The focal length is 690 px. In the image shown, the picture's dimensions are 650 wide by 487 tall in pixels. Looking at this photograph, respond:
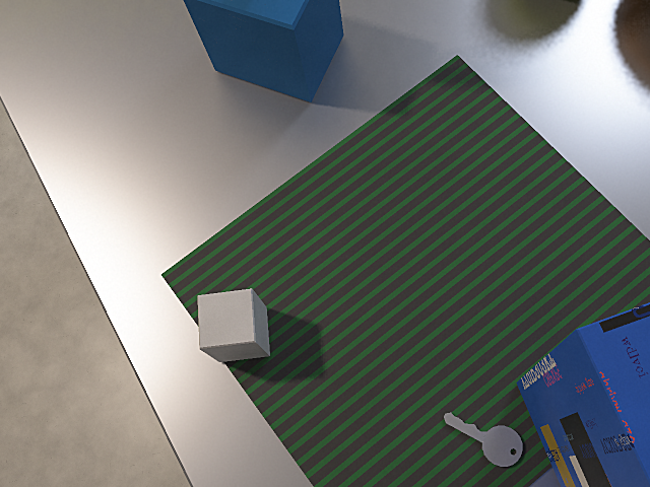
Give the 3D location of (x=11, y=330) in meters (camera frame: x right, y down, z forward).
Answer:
(-0.613, 0.170, 1.370)

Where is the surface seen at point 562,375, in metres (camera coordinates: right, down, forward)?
(0.120, 0.067, 0.347)

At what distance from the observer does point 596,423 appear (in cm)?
31.8

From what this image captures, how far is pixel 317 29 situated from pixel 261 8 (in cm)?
5.2

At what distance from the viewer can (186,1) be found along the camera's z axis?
48.4 cm

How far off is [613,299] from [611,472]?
17.8cm

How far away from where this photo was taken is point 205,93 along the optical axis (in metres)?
0.56

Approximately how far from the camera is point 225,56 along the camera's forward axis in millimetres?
535

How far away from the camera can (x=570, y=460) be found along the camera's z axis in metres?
0.39

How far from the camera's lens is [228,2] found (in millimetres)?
471

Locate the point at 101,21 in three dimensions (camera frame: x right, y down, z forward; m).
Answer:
(-0.191, -0.190, 0.597)

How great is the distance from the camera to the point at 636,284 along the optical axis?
1.554 feet

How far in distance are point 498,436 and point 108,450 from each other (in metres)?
1.00

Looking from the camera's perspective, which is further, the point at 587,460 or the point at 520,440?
the point at 520,440

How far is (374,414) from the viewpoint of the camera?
46.4 centimetres

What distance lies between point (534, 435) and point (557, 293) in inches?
3.86

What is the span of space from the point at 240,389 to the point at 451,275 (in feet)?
0.55

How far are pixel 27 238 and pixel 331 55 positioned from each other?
1080 millimetres

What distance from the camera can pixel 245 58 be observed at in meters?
0.53
